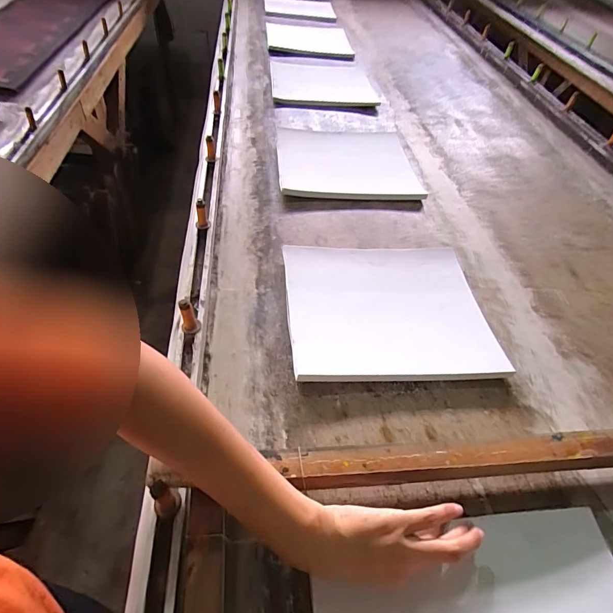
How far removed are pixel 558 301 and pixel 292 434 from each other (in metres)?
0.460

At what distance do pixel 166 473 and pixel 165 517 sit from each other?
43 millimetres

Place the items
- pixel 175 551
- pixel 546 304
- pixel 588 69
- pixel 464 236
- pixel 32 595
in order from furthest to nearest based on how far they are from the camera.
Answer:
pixel 588 69 > pixel 464 236 > pixel 546 304 > pixel 32 595 > pixel 175 551

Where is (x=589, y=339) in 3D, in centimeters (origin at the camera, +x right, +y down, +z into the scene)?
(39.7, 4.7, 55.7)

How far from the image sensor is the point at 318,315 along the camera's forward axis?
517mm

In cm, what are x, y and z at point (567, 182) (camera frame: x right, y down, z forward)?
(56.2, -26.8, 85.2)

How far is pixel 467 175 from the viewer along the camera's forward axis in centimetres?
83.5

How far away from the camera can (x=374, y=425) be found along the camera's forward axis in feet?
1.451

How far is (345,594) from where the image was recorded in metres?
0.329

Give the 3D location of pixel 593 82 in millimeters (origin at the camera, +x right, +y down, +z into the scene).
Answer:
(1044, -816, 1431)

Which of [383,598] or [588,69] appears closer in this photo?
[383,598]

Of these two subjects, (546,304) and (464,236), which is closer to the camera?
(546,304)

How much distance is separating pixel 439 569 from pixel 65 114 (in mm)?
1152

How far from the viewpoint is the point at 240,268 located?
582 millimetres

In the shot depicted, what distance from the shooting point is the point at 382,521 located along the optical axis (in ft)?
1.024

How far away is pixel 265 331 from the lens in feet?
1.679

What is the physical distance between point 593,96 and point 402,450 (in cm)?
161.9

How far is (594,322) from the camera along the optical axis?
1.908ft

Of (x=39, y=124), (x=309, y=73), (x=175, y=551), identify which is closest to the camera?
(x=175, y=551)

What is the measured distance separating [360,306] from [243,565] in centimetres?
32.2

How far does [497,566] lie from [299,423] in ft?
0.716

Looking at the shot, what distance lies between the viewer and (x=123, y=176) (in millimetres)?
1490

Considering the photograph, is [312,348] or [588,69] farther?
[588,69]
